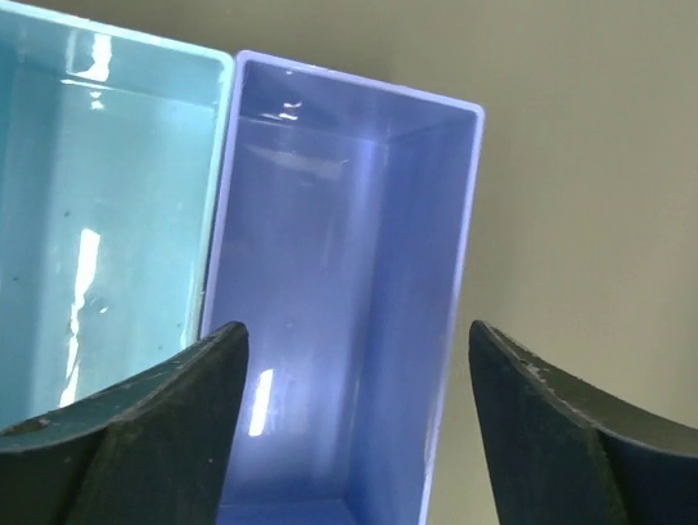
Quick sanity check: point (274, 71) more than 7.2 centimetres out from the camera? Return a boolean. True
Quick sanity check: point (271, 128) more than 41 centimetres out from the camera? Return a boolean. False
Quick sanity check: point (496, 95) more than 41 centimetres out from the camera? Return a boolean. False
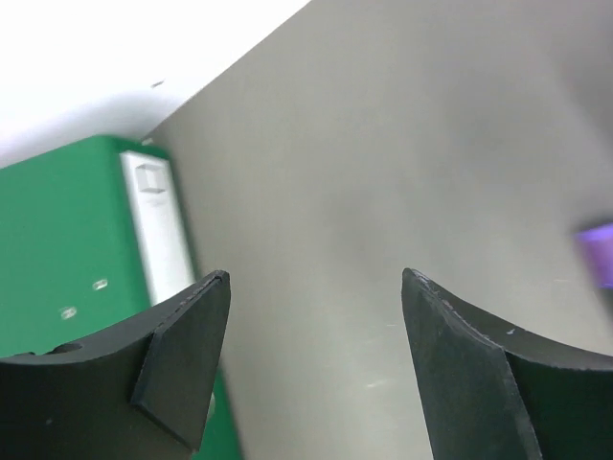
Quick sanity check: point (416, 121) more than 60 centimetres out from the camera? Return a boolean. False
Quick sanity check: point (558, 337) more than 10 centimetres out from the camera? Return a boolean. True
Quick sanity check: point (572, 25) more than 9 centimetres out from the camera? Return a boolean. True
